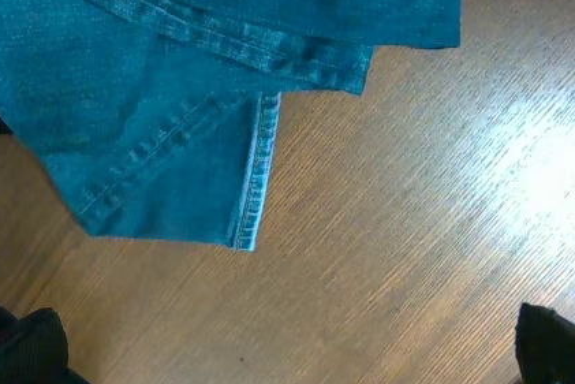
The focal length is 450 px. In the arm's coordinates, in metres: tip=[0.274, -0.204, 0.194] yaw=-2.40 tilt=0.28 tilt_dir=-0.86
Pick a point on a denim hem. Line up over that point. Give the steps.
Denim hem: pixel (254, 193)
Spot straight below the gripper: (274, 179)
Offset right in the picture ≈ -0.013 m
Offset up in the picture ≈ -0.007 m
Picture right, in the arm's axes = (cos(yaw), sin(yaw)) = (cos(-2.40), sin(-2.40)) = (-0.737, -0.675)
Picture up, in the arm's axes = (-sin(yaw), cos(yaw)) = (0.675, -0.737)
Move = offset right × picture right + offset up × picture up = -0.013 × (-0.737, -0.675) + (-0.007) × (0.675, -0.737) = (0.005, 0.014) m
Goal = tip + move = (0.274, -0.204) + (0.005, 0.014) = (0.279, -0.190) m
Distance to move = √(0.005² + 0.014²) = 0.015 m
Lined up before the move (within 0.02 m)? 0.015 < 0.02, so yes
